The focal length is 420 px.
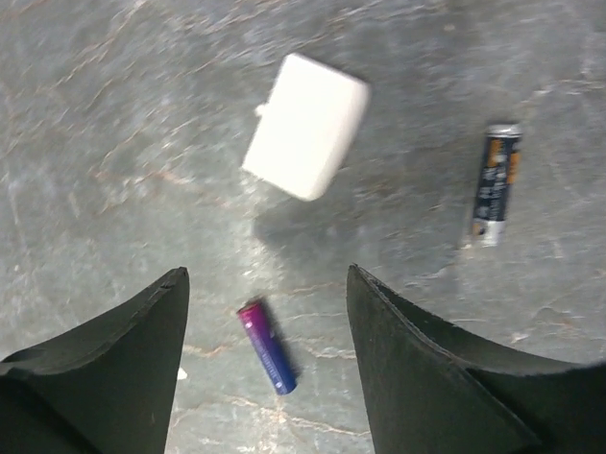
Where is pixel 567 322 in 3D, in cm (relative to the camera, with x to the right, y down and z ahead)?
(9.7, 3.6, 16.1)

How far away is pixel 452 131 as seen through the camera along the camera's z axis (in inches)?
6.07

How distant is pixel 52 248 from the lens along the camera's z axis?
0.21 metres

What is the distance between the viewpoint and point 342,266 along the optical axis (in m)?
0.18

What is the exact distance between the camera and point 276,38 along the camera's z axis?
0.16 meters

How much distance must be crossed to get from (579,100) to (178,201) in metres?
0.16

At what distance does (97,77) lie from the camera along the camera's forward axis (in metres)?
0.18

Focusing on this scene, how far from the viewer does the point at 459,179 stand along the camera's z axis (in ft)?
0.52

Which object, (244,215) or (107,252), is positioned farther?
(107,252)

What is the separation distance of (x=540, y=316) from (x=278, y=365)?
10.7 centimetres

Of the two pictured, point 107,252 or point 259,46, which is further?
point 107,252

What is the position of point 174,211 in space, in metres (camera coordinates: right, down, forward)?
(-0.060, -0.007, 0.189)

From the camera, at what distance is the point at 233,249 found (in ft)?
0.61

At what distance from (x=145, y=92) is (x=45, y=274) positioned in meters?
0.12

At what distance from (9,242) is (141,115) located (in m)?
0.12

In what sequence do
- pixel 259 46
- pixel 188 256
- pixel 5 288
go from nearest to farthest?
pixel 259 46 < pixel 188 256 < pixel 5 288

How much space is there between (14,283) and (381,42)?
23.1 centimetres

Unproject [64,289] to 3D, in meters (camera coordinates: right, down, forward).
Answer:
(-0.131, 0.034, 0.217)

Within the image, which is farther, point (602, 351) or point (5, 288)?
point (5, 288)

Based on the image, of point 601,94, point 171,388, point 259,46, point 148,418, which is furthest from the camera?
point 259,46

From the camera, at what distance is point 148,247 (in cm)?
19.7

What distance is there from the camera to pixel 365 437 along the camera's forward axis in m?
0.19

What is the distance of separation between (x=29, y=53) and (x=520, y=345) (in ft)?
0.83
